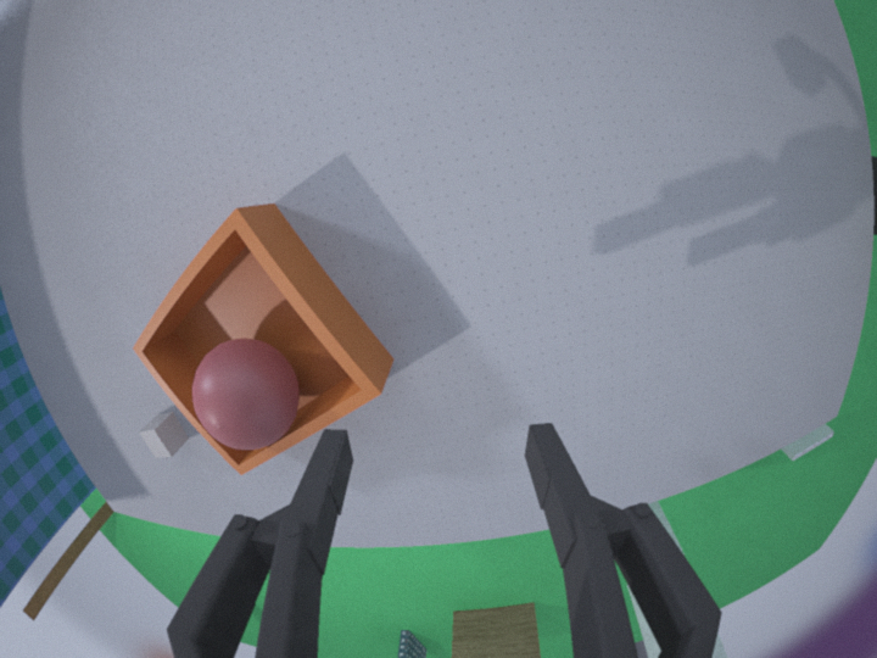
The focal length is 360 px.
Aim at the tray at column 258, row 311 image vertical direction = up
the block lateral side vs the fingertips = left
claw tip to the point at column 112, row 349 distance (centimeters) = 32.3
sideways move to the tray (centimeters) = 11.2 left
